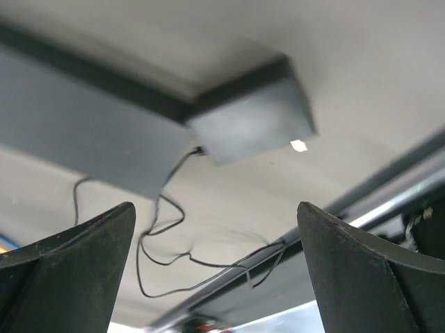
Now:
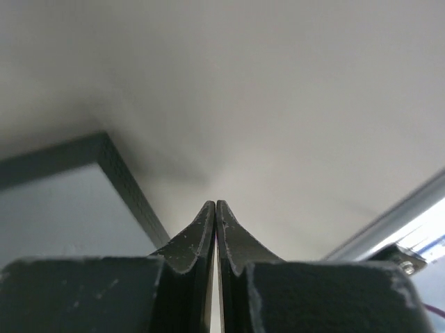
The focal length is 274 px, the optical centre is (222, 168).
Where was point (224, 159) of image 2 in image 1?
out of view
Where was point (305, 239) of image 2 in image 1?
[412, 84]
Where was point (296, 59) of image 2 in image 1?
out of view
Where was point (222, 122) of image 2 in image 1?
out of view
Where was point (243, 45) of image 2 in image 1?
out of view
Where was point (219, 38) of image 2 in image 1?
out of view
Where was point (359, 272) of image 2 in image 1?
on the gripper
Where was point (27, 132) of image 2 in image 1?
out of view
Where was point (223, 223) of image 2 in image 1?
on the gripper
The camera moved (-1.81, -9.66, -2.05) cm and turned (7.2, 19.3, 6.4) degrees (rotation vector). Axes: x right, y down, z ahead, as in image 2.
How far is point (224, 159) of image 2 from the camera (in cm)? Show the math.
In image 1: out of view, so can't triangulate
Depth ≈ 15.1 cm
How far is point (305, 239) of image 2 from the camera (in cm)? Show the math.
In image 1: (412, 84)
Lens distortion: small
With the camera's turn undone = (412, 84) rotated by (-7.2, -19.3, -6.4) degrees = (288, 117)
Shift in y = 117 − 239 = -122 px
Pixels from centre = 117 − 168 = -51 px
Depth = (focal length × move down − pixels from centre × move ahead) / shift = (274 × (-9.66) − (-51) × (-2.05)) / (-122) = (-2646.84 − 104.55) / (-122) = -2751.39 / (-122) = 22.6 cm
